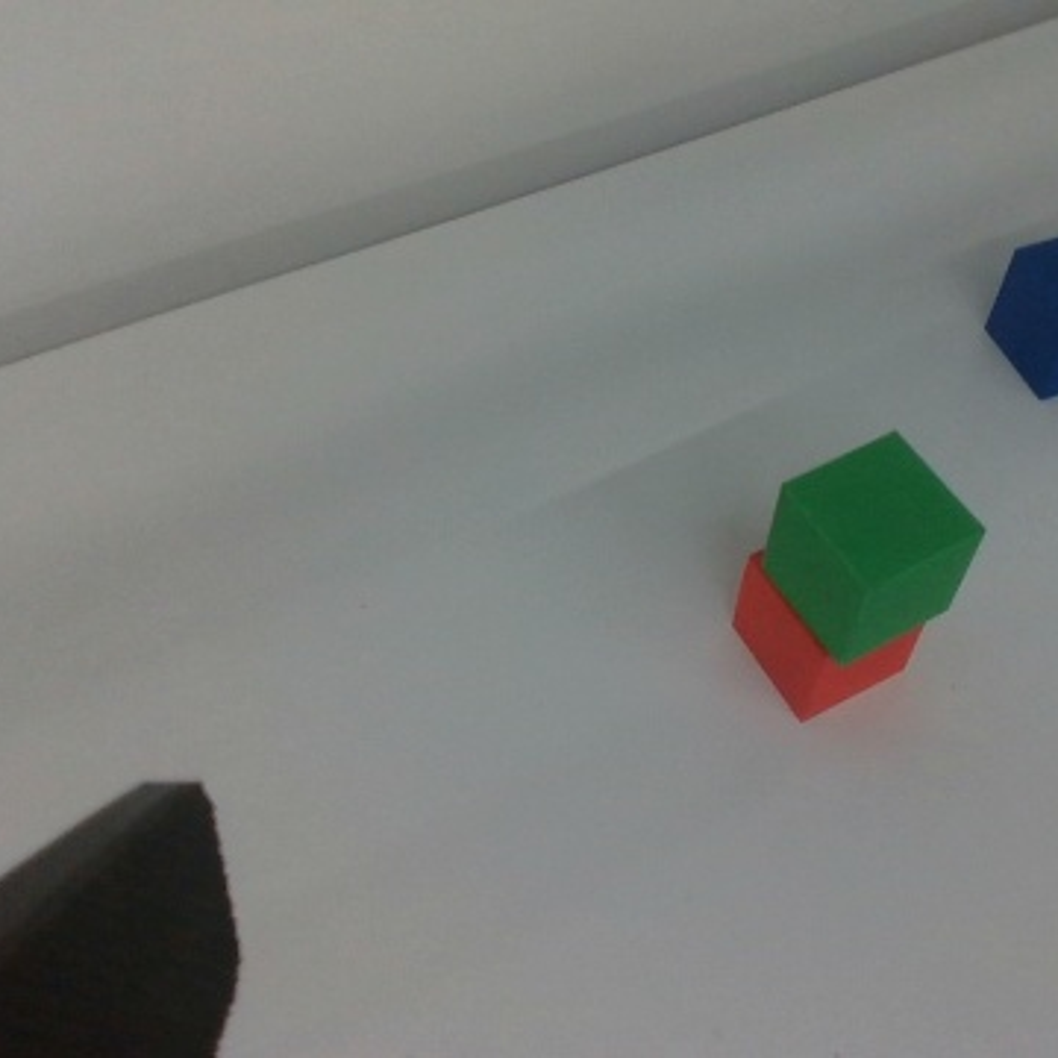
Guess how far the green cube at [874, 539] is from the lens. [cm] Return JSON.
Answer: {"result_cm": 43.0}
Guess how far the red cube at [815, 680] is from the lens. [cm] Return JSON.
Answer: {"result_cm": 47.3}
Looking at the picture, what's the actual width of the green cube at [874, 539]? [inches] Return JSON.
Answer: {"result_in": 2.6}
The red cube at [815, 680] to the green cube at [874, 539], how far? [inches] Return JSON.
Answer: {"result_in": 2.7}
